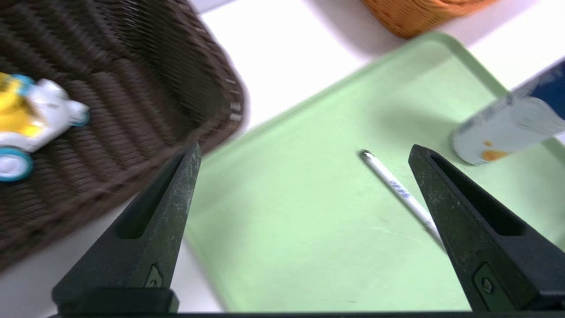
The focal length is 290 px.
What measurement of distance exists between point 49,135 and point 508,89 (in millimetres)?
485

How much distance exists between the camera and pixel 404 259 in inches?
10.26

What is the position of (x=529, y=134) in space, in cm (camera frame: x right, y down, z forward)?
(20.9, -2.2, 23.7)

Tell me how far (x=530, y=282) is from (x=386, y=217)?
219 mm

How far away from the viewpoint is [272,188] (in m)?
0.272

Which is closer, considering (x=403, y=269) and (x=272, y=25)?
(x=403, y=269)

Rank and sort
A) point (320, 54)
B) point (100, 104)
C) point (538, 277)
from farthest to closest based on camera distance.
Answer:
point (320, 54) > point (100, 104) > point (538, 277)

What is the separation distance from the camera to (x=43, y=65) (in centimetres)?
26.3

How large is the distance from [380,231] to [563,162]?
233mm

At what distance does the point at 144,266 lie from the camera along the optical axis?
6.8 centimetres

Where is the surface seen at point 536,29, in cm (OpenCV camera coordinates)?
(34.6, -17.8, 38.3)

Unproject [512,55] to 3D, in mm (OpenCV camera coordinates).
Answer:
(297, -135, 363)

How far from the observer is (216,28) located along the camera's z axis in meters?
0.336

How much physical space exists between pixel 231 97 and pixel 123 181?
3.31 inches

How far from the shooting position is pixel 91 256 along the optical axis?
6.7cm

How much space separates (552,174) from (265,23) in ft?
1.198

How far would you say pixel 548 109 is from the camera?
8.50 inches

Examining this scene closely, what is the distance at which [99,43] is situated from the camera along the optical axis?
276 mm

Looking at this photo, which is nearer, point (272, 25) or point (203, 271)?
point (203, 271)

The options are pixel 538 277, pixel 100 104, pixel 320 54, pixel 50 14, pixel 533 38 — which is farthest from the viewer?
pixel 533 38

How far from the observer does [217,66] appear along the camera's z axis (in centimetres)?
19.5

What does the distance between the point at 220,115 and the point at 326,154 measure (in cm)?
13.4
